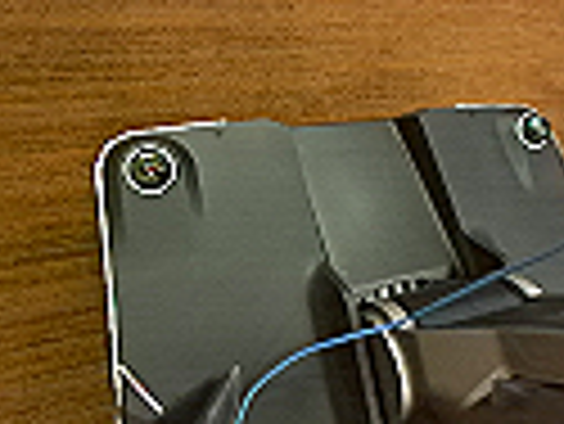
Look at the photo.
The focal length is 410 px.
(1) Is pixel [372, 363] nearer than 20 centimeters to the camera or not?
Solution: No.
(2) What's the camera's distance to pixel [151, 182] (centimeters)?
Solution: 44.0 centimeters.
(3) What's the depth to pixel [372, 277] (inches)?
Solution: 19.4 inches.
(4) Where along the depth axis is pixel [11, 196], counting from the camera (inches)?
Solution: 23.0 inches.
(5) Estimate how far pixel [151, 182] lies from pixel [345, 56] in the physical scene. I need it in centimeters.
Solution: 58.4 centimeters.
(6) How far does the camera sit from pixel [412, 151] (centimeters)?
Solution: 57.8 centimeters.
